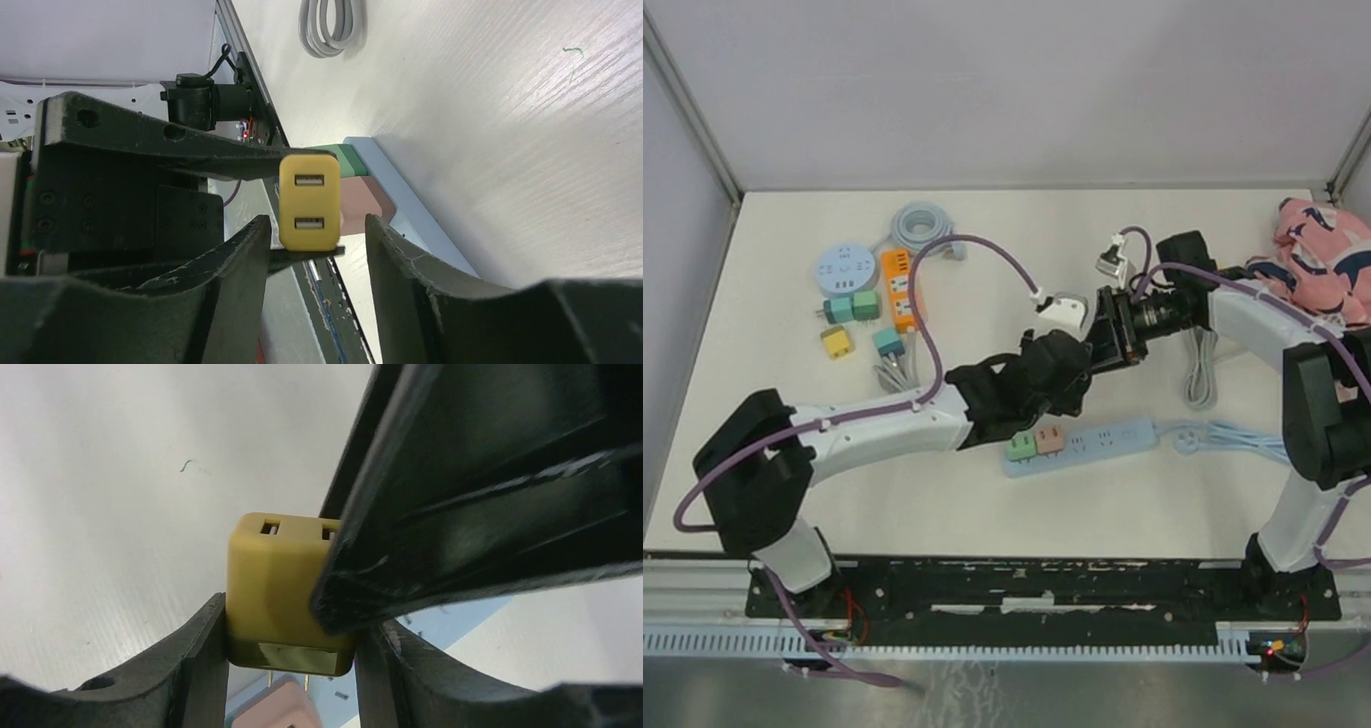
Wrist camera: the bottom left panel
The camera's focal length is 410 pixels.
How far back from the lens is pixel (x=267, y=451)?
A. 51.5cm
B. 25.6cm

B

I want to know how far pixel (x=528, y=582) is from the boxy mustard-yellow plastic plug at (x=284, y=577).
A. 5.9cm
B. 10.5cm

A

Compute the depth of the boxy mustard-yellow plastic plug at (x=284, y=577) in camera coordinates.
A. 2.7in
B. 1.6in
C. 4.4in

C

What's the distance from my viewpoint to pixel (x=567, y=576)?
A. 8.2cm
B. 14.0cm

A

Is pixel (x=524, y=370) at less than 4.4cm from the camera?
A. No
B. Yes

A

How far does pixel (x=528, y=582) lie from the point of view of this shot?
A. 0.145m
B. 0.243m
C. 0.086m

C

